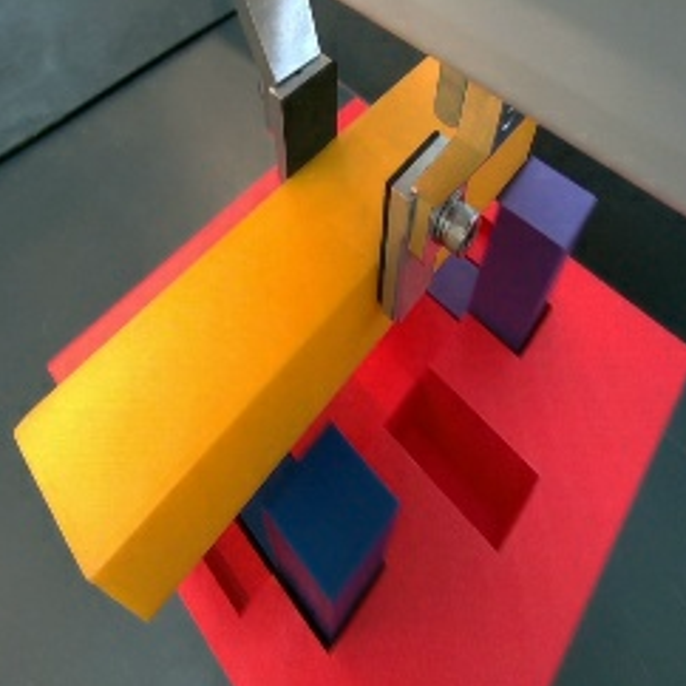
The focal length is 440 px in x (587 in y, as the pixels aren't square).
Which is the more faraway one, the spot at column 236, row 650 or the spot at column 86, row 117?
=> the spot at column 86, row 117
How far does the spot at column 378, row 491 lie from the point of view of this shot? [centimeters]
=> about 13.6 centimetres
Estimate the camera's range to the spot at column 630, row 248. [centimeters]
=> about 29.0 centimetres
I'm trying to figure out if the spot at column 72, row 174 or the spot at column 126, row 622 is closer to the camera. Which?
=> the spot at column 126, row 622
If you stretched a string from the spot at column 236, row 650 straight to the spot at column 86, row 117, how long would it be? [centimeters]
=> about 37.1 centimetres
